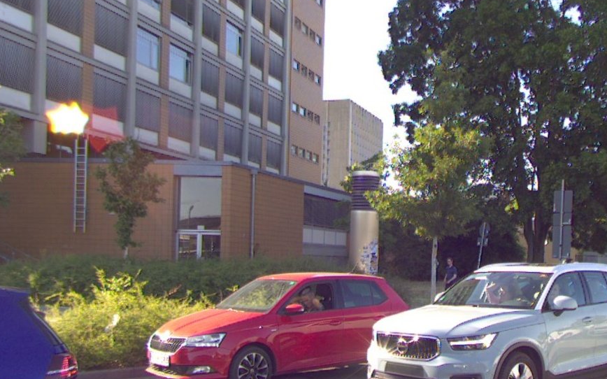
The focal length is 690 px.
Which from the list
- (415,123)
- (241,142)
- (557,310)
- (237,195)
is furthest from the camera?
(241,142)

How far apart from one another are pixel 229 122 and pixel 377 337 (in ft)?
149

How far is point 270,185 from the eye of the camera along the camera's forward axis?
30559mm

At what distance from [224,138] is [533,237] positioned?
75.0ft

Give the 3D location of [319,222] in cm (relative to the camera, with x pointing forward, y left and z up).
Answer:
(3544, -84, -166)

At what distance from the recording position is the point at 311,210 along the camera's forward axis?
34.6 meters

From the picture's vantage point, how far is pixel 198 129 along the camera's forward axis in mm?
47726

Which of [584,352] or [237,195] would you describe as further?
[237,195]

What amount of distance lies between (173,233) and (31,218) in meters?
6.51

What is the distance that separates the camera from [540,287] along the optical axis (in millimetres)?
7437

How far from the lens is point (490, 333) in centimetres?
670

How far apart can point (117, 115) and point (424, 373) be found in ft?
119

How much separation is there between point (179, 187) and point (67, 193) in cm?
480

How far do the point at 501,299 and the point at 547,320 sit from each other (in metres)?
1.70

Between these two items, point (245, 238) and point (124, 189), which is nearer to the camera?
point (124, 189)

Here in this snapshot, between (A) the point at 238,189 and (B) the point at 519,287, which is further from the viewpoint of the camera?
(A) the point at 238,189

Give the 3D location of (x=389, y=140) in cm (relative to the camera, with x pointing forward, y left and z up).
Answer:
(1547, -195, 103)

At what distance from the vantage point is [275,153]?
59.0 metres

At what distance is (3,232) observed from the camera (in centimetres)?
3071

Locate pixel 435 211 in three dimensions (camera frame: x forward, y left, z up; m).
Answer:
(14.96, -2.89, -0.46)

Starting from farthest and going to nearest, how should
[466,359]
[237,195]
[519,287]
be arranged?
[237,195]
[519,287]
[466,359]

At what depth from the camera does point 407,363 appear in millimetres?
6933

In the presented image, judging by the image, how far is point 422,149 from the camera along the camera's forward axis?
52.0ft
